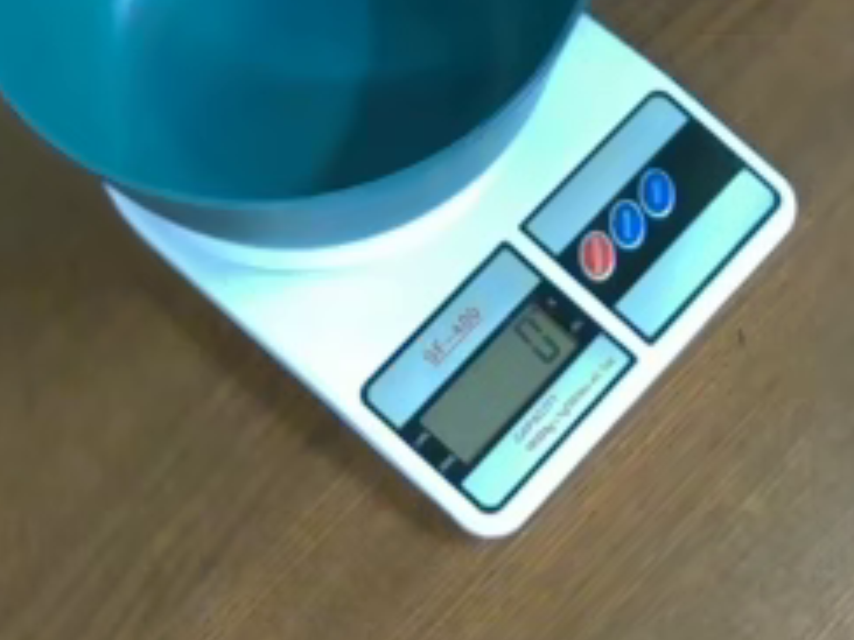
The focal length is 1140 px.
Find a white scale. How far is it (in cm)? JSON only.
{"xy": [484, 326], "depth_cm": 35.0}
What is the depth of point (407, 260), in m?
0.35
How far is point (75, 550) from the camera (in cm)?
35.6
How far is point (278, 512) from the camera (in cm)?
35.7
